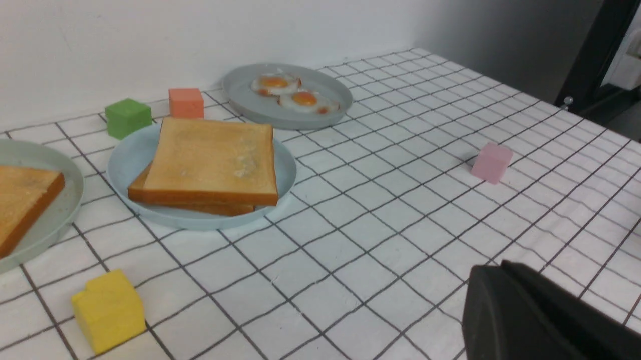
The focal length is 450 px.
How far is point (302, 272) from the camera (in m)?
0.388
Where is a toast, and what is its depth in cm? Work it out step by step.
Location: (212, 166)
Edges: (153, 161), (273, 162)
Size in pixels = √((273 - 153)² + (162 - 161)²) = 120 px
Actual size ≈ 11.0 cm
Distance from the camera = focal length · actual size / size in pixels = 450 · 11.0 / 120 = 41.2 cm
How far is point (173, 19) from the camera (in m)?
0.563
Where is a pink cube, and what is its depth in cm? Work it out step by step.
Location: (493, 160)
Edges: (484, 180), (499, 146)
Size in pixels = √((499 - 484)² + (180 - 146)²) = 37 px
Actual size ≈ 4.5 cm
Distance from the camera = focal length · actual size / size in pixels = 450 · 4.5 / 37 = 54.7 cm
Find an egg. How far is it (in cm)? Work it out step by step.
Location: (274, 84)
Edges: (250, 86), (301, 83)
Size in pixels = √((301 - 250)² + (86 - 83)²) = 51 px
Actual size ≈ 7.7 cm
Distance from the camera = focal length · actual size / size in pixels = 450 · 7.7 / 51 = 67.9 cm
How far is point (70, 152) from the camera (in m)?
0.474
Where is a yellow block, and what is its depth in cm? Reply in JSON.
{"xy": [107, 305], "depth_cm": 28.8}
